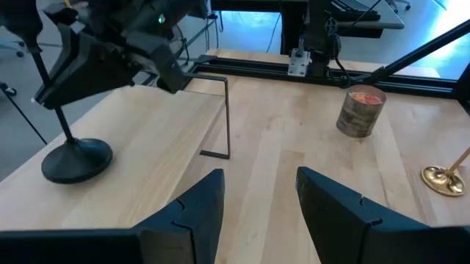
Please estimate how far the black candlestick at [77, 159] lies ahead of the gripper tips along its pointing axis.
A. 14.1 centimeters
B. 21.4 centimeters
A. 14.1 centimeters
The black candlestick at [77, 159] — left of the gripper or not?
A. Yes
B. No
A. Yes
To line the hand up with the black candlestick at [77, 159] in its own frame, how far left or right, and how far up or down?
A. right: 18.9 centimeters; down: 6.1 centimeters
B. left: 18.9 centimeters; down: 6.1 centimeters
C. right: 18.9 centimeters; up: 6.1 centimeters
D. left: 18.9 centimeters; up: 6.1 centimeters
B. left: 18.9 centimeters; down: 6.1 centimeters
